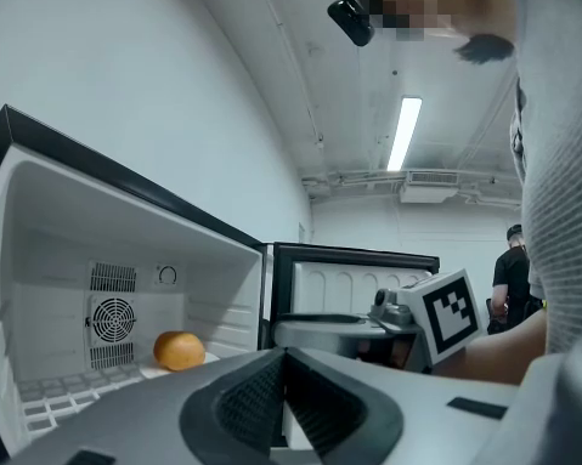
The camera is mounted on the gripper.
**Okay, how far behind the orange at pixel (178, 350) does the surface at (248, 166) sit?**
1325 millimeters

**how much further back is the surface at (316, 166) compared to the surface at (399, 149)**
938 millimeters

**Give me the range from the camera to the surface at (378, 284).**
368 millimeters

